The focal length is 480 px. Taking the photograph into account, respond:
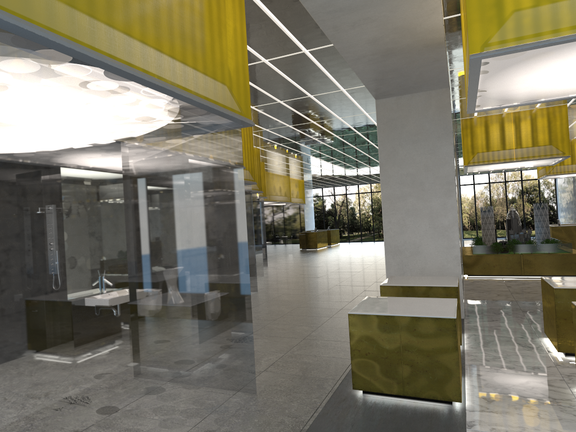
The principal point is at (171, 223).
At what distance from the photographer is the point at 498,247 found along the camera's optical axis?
58.5 feet

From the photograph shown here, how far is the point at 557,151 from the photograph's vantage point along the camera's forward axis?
1633cm

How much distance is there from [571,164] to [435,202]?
1961 cm

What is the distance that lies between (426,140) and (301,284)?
27.4 feet

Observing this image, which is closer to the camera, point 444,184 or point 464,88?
point 444,184

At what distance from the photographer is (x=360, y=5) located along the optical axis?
6619mm

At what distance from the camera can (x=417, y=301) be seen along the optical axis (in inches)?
283

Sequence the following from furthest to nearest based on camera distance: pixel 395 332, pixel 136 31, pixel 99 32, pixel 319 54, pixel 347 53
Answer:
pixel 319 54 → pixel 347 53 → pixel 395 332 → pixel 136 31 → pixel 99 32

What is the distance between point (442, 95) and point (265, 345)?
7.23 metres

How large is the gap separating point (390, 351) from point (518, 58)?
150 inches

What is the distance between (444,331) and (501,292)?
34.9ft

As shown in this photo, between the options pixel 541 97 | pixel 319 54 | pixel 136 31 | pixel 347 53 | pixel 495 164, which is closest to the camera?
pixel 136 31

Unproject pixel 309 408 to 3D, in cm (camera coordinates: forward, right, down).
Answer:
(623, 179, 241)

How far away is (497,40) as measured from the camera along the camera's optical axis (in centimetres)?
516

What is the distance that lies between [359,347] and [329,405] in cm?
88

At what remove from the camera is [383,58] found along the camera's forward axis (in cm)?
885

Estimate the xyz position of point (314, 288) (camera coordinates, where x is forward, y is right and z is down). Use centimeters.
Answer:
(1723, 512, 235)

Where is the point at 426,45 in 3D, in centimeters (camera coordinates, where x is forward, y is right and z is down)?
(829, 441, -308)

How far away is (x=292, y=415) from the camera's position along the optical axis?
19.8ft

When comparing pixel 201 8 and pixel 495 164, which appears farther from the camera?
pixel 495 164

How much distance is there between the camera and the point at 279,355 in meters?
8.80

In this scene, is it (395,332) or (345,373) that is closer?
(395,332)

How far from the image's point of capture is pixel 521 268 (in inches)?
676
